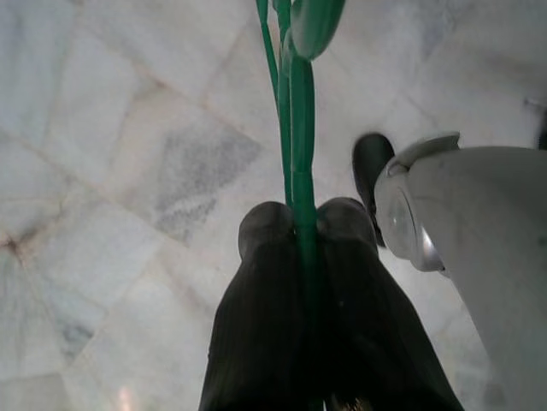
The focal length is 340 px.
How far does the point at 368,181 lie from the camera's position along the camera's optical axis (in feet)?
1.750

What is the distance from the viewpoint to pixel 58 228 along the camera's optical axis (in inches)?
27.66

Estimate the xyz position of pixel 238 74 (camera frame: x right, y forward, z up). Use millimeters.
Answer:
(-65, 567, 218)

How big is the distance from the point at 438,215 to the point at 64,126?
69.2 centimetres

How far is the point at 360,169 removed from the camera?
55.0cm

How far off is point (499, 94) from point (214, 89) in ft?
1.478

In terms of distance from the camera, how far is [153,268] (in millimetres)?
683

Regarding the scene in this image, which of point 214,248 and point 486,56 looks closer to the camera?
point 486,56

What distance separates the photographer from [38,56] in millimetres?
616

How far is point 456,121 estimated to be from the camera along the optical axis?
0.540 m

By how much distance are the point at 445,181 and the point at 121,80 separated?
0.585 metres

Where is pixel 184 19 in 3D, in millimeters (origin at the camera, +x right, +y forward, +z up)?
(-155, 560, 309)

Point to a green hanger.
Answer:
(291, 102)

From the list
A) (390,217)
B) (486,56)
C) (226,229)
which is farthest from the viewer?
(226,229)

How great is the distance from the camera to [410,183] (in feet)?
0.822

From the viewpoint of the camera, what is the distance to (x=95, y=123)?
633 mm

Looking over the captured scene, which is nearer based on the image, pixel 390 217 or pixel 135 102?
pixel 390 217

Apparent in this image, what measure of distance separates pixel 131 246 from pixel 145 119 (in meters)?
0.254
